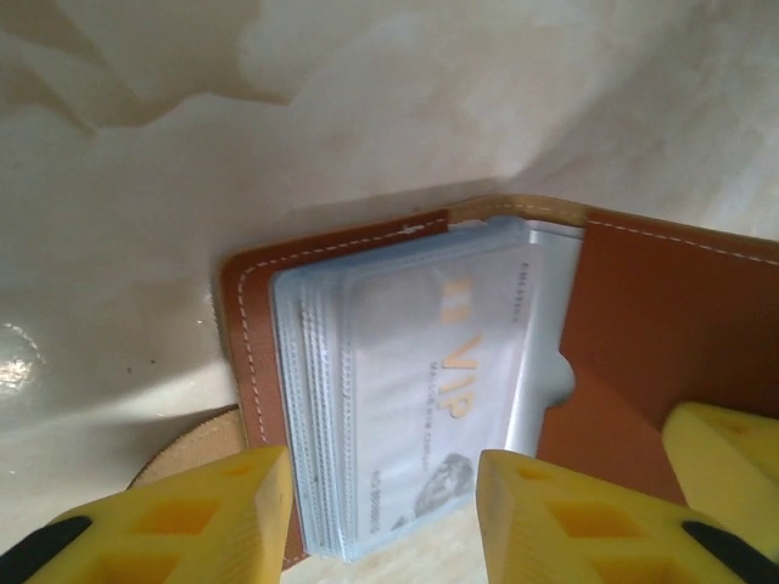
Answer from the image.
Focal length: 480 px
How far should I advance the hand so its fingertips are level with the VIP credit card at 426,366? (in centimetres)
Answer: 3.4
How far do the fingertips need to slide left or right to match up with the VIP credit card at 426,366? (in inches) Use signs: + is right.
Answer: +0.4
